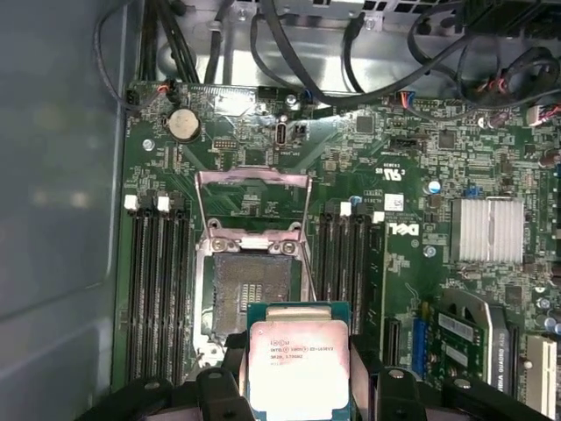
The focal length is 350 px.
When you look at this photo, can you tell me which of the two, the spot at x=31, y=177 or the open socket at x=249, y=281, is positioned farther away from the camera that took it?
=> open socket at x=249, y=281
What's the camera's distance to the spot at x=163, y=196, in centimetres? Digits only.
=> 23.4
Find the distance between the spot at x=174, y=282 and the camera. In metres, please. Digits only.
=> 0.232
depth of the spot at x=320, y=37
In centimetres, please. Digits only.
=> 25.5
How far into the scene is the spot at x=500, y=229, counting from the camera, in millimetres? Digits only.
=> 229
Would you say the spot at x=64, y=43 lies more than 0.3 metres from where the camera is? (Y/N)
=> N
